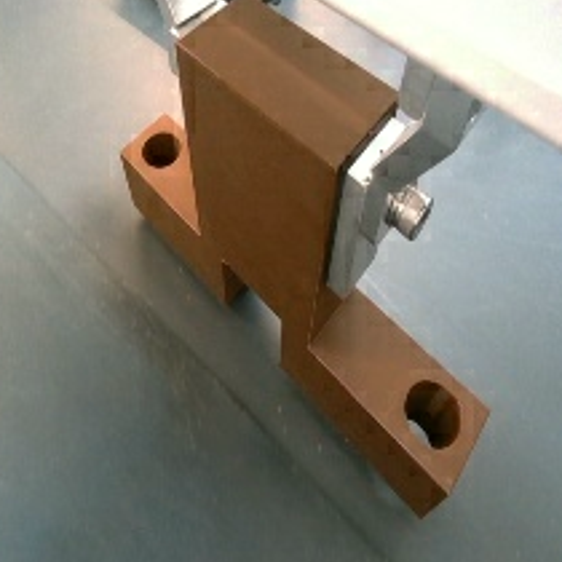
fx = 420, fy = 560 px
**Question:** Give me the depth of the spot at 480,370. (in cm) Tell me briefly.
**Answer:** 20.6 cm.

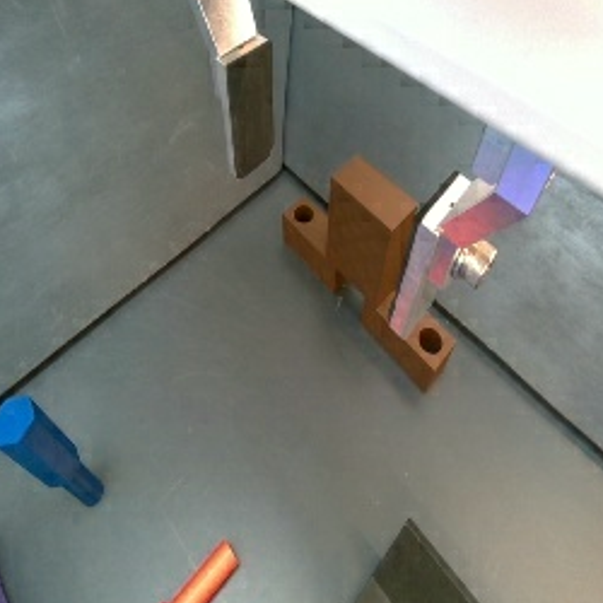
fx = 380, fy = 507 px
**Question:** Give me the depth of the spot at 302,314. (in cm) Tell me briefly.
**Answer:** 35.3 cm.

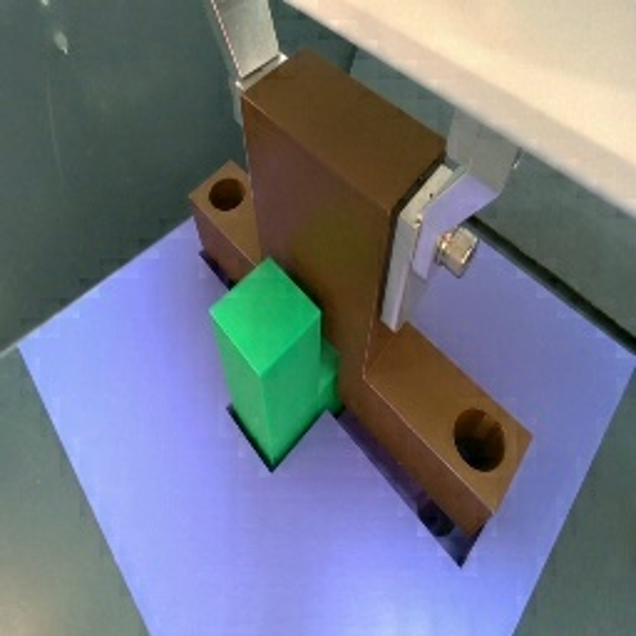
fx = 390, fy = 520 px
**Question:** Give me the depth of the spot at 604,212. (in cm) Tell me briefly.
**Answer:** 27.1 cm.

